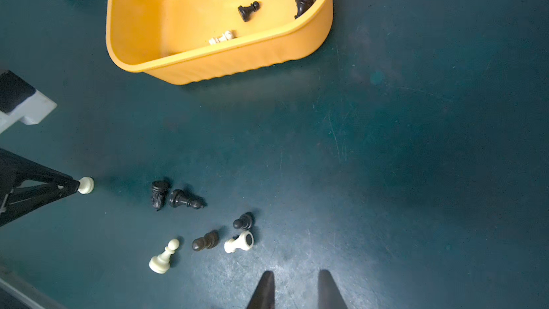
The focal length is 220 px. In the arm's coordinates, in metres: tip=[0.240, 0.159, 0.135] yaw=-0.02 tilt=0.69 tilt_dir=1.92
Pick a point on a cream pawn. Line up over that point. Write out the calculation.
Cream pawn: at (86, 185)
Going straight down, the gripper lands at: (328, 238)
Offset right in the picture ≈ -0.330 m
Offset up in the picture ≈ 0.050 m
Picture right, in the arm's axes = (cos(yaw), sin(yaw)) = (cos(-0.02), sin(-0.02)) = (1.000, -0.020)
Picture up, in the arm's axes = (-sin(yaw), cos(yaw)) = (0.020, 1.000)
Move = offset right × picture right + offset up × picture up = -0.330 × (1.000, -0.020) + 0.050 × (0.020, 1.000) = (-0.329, 0.057) m
Target = tip + move = (0.240, 0.159) + (-0.329, 0.057) = (-0.089, 0.216) m
Distance to move = √((-0.329)² + 0.057²) = 0.334 m
Lined up before moving (within 0.02 m)? 0.334 ≥ 0.02, so no
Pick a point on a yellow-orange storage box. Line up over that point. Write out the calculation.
Yellow-orange storage box: at (242, 56)
Going straight down, the gripper lands at: (328, 238)
Offset right in the picture ≈ -0.071 m
Offset up in the picture ≈ 0.160 m
Picture right, in the arm's axes = (cos(yaw), sin(yaw)) = (cos(-0.02), sin(-0.02)) = (1.000, -0.020)
Picture up, in the arm's axes = (-sin(yaw), cos(yaw)) = (0.020, 1.000)
Move = offset right × picture right + offset up × picture up = -0.071 × (1.000, -0.020) + 0.160 × (0.020, 1.000) = (-0.068, 0.161) m
Target = tip + move = (0.240, 0.159) + (-0.068, 0.161) = (0.172, 0.320) m
Distance to move = √((-0.068)² + 0.161²) = 0.175 m
Lined up before moving (within 0.02 m)? 0.175 ≥ 0.02, so no
